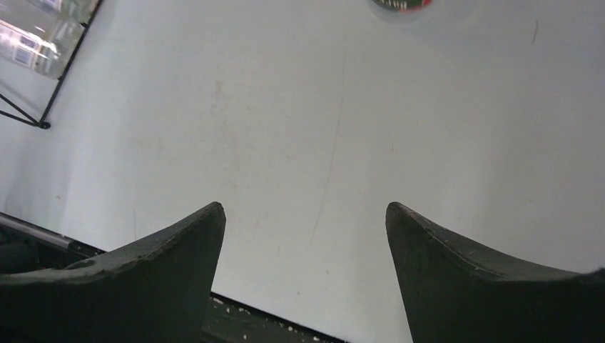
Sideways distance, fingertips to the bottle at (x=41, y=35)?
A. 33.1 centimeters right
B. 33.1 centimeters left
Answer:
B
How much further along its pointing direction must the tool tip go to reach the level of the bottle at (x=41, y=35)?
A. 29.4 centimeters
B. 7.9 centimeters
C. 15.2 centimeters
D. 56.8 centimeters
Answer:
A
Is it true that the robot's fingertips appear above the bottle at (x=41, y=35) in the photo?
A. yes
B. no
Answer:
B
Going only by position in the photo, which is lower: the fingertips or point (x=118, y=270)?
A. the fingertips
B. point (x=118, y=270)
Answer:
B
